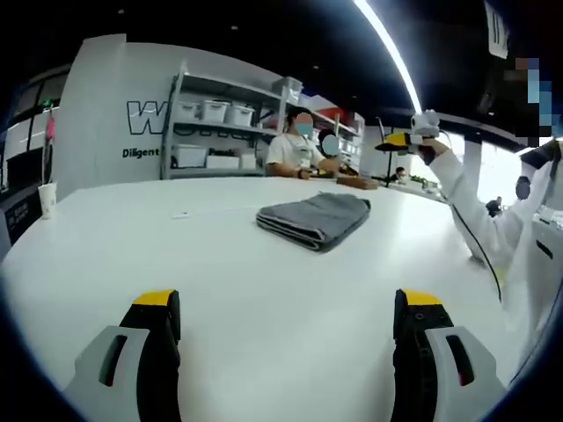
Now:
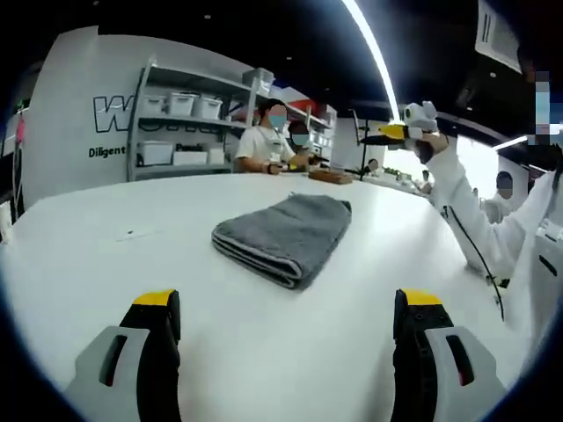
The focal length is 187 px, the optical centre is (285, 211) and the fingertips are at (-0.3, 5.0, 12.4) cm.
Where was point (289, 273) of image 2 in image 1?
[314, 238]
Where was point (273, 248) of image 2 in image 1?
[303, 222]
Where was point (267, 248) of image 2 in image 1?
[299, 222]
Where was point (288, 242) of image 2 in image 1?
[315, 220]
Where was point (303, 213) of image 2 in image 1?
[328, 205]
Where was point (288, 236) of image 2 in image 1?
[315, 217]
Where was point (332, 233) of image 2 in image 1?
[351, 219]
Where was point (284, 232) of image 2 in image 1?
[312, 215]
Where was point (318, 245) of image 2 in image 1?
[338, 224]
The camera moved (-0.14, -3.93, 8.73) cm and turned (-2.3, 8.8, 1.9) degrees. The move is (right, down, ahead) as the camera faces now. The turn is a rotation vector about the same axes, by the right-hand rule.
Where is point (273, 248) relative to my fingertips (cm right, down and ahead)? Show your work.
Match in image 1: (303, 222)
Lens distortion: small
Corrected for the turn = (303, 222) rotated by (2.3, -8.8, -1.9) degrees = (274, 214)
Disparity in y = 214 - 248 = -34 px
Pixels from centre = 214 - 211 = 3 px
Depth = (focal length * move down - pixels from centre * move ahead) / disparity = (187 * (-3.93) - 3 * 8.73) / (-34) = (-734.91 - 26.19) / (-34) = -761.1 / (-34) = 22.4 cm
Right of the camera = (x - centre x) * depth / focal length = (273 - 285) * 22.4 / 187 = -1.4 cm
Down from the camera = (y - centre y) * depth / focal length = (248 - 211) * 22.4 / 187 = 4.4 cm
Offset = (right, down, depth) - fingertips = (-1.4, 4.4, 22.4) - (-0.3, 5.0, 12.4) = (-1.1, -0.6, 10.0) cm
If I closed now, would that point be between the fingertips? no
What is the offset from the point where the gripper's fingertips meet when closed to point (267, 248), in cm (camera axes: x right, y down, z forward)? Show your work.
Match in image 1: (299, 222)
Lens distortion: small
Corrected for the turn = (299, 222) rotated by (2.3, -8.8, -1.9) degrees = (270, 214)
Disparity in y = 214 - 248 = -34 px
Pixels from centre = 214 - 211 = 3 px
Depth = (focal length * move down - pixels from centre * move ahead) / disparity = (187 * (-3.93) - 3 * 8.73) / (-34) = (-734.91 - 26.19) / (-34) = -761.1 / (-34) = 22.4 cm
Right of the camera = (x - centre x) * depth / focal length = (267 - 285) * 22.4 / 187 = -2.2 cm
Down from the camera = (y - centre y) * depth / focal length = (248 - 211) * 22.4 / 187 = 4.4 cm
Offset = (right, down, depth) - fingertips = (-2.2, 4.4, 22.4) - (-0.3, 5.0, 12.4) = (-1.9, -0.6, 10.0) cm
If I closed now, would that point be between the fingertips? no
